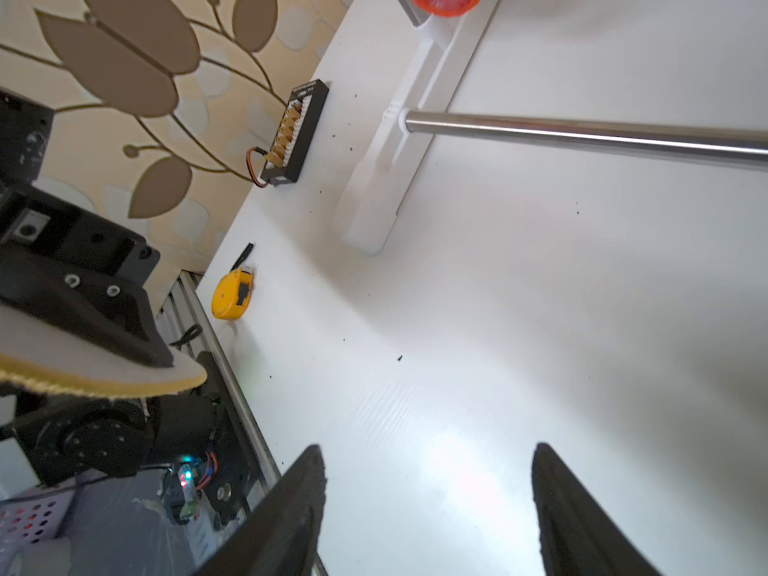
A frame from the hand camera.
**Which way to the yellow tape measure at <232, 293> from the tool tip, left or right? Format: JSON**
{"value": "left"}

**how far do the fingers have to go forward to get to the yellow tape measure at <232, 293>
In m, please. Format: JSON**
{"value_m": 0.297}

